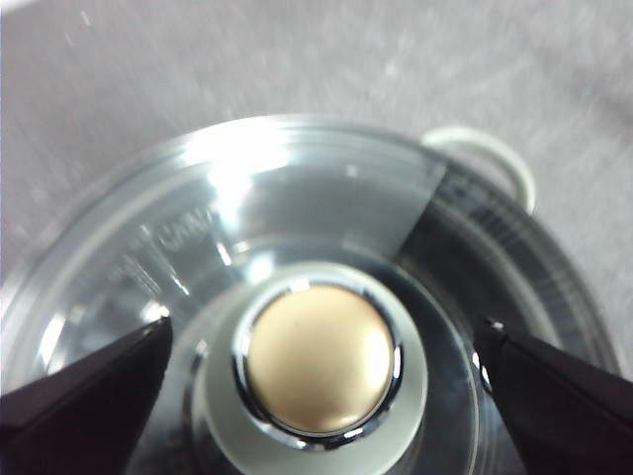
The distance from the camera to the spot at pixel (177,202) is 204 mm.
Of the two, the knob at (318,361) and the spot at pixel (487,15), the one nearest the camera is the knob at (318,361).
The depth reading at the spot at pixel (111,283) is 193 mm.
